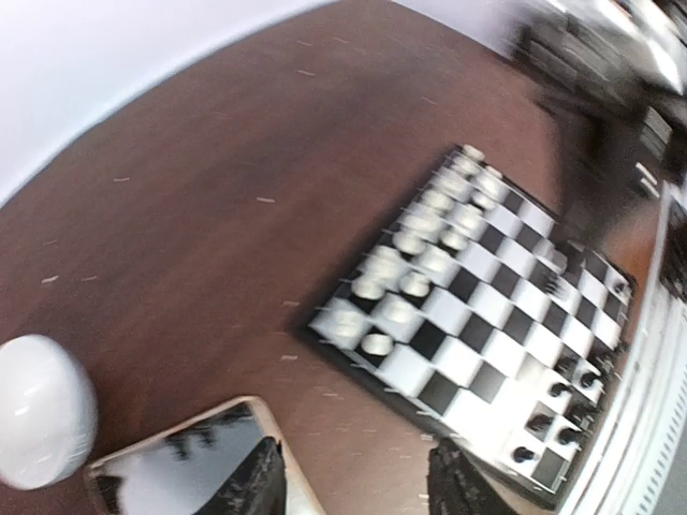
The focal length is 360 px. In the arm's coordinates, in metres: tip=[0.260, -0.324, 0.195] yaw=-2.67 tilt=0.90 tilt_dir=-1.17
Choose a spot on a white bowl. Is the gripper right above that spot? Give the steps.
White bowl: pixel (62, 418)
Going straight down, the gripper lands at: (333, 445)
Error right in the picture ≈ -0.241 m
Error up in the picture ≈ -0.012 m (as if seen from straight overhead; perspective puts the point's pixel above the landing spot)
Picture right, in the arm's axes = (cos(yaw), sin(yaw)) = (cos(-2.67), sin(-2.67)) = (-0.891, -0.454)
Picture up, in the arm's axes = (-sin(yaw), cos(yaw)) = (0.454, -0.891)
Move = error right × picture right + error up × picture up = -0.241 × (-0.891, -0.454) + (-0.012) × (0.454, -0.891) = (0.209, 0.120) m
New position = tip + move = (0.260, -0.324) + (0.209, 0.120) = (0.469, -0.204) m
Length of the move = √(0.209² + 0.120²) = 0.241 m
Lined up (within 0.02 m)? 0.241 ≥ 0.02, so no
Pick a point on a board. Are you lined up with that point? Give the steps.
Board: pixel (442, 321)
Going straight down, the gripper lands at: (333, 445)
Error right in the picture ≈ 0.090 m
Error up in the picture ≈ 0.101 m
Picture right, in the arm's axes = (cos(yaw), sin(yaw)) = (cos(-2.67), sin(-2.67)) = (-0.891, -0.454)
Picture up, in the arm's axes = (-sin(yaw), cos(yaw)) = (0.454, -0.891)
Move = error right × picture right + error up × picture up = 0.090 × (-0.891, -0.454) + 0.101 × (0.454, -0.891) = (-0.034, -0.131) m
New position = tip + move = (0.260, -0.324) + (-0.034, -0.131) = (0.226, -0.455) m
Length of the move = √((-0.034)² + (-0.131)²) = 0.135 m
Lined up (within 0.02 m)? 0.135 ≥ 0.02, so no
